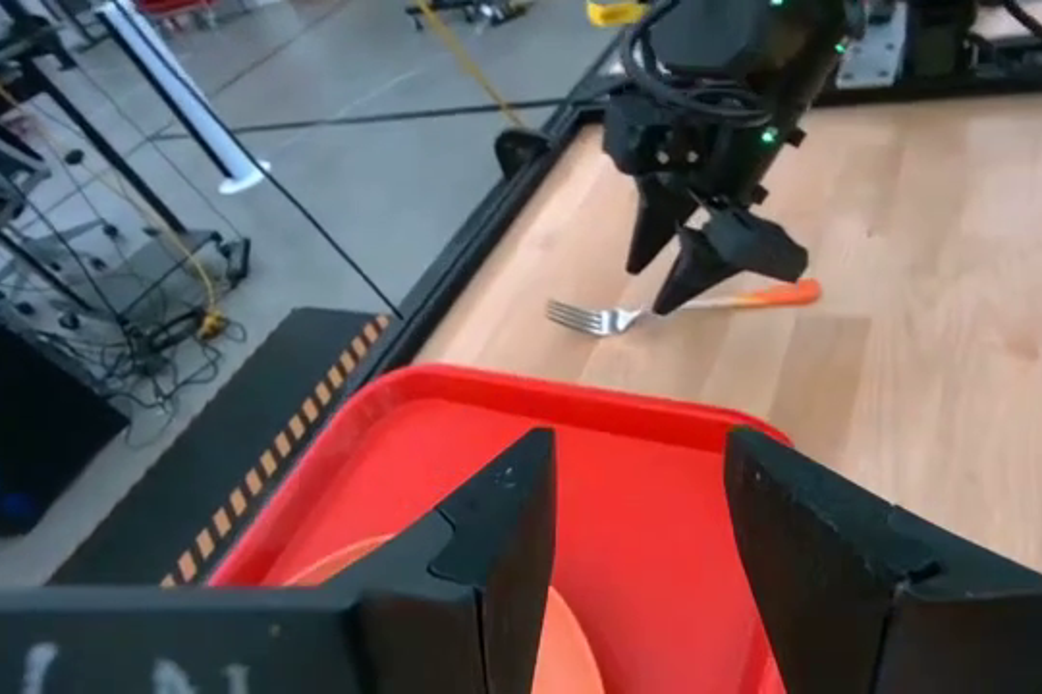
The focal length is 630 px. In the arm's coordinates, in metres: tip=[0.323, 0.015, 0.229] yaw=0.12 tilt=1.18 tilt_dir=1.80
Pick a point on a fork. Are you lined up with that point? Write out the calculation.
Fork: at (610, 320)
Spot straight below the gripper: below the picture
Error right in the picture ≈ -0.050 m
Error up in the picture ≈ 0.321 m
Picture right, in the arm's axes = (cos(yaw), sin(yaw)) = (cos(0.12), sin(0.12)) = (0.993, 0.120)
Picture up, in the arm's axes = (-sin(yaw), cos(yaw)) = (-0.120, 0.993)
Move = error right × picture right + error up × picture up = -0.050 × (0.993, 0.120) + 0.321 × (-0.120, 0.993) = (-0.088, 0.313) m
New position = tip + move = (0.323, 0.015) + (-0.088, 0.313) = (0.235, 0.328) m
Distance to move = √((-0.088)² + 0.313²) = 0.325 m
Lined up (within 0.02 m)? 0.325 ≥ 0.02, so no
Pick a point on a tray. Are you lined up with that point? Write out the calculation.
Tray: at (649, 581)
Spot straight below the gripper: below the picture
Error right in the picture ≈ -0.037 m
Error up in the picture ≈ 0.101 m
Picture right, in the arm's axes = (cos(yaw), sin(yaw)) = (cos(0.12), sin(0.12)) = (0.993, 0.120)
Picture up, in the arm's axes = (-sin(yaw), cos(yaw)) = (-0.120, 0.993)
Move = error right × picture right + error up × picture up = -0.037 × (0.993, 0.120) + 0.101 × (-0.120, 0.993) = (-0.049, 0.096) m
New position = tip + move = (0.323, 0.015) + (-0.049, 0.096) = (0.274, 0.111) m
Distance to move = √((-0.049)² + 0.096²) = 0.108 m
Lined up (within 0.02 m)? 0.108 ≥ 0.02, so no
